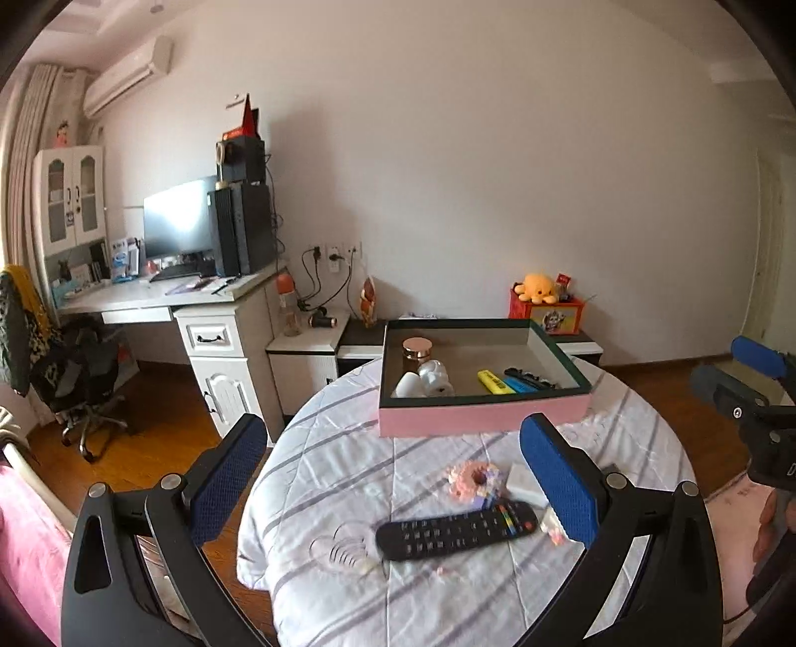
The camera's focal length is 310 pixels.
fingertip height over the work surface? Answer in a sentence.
The tips are 7.0 inches up.
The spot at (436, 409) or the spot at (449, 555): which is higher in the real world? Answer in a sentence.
It's the spot at (436, 409).
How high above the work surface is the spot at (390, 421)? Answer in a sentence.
Its height is 0.8 inches.
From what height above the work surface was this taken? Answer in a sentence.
The camera is at 10.4 inches.
